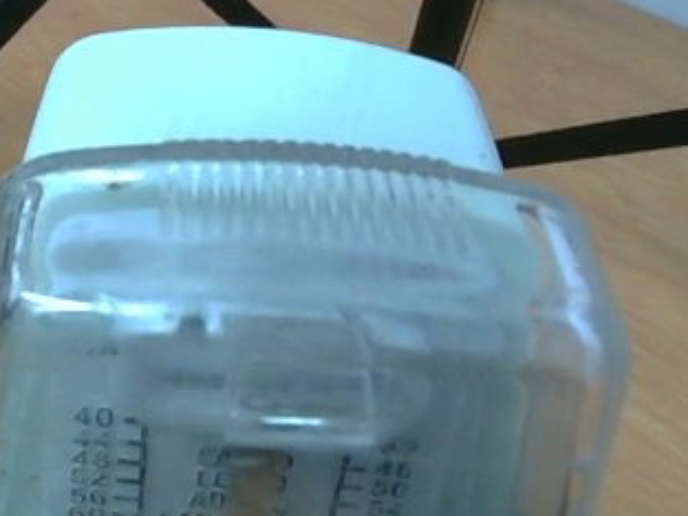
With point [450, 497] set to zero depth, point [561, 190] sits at 34.1 centimetres.
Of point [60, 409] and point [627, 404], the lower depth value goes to point [60, 409].
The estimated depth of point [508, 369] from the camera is 6.5 centimetres.
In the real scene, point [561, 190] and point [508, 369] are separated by 35.5 centimetres, point to point.
